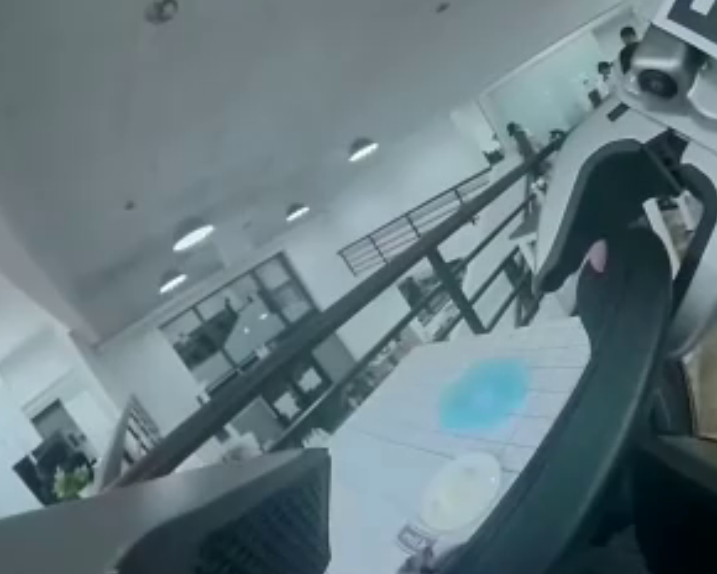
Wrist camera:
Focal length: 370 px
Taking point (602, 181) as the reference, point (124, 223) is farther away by 4.57m.
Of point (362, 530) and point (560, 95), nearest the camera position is point (362, 530).
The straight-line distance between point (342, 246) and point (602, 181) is 6.28m.
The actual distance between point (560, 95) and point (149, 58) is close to 5.60m.
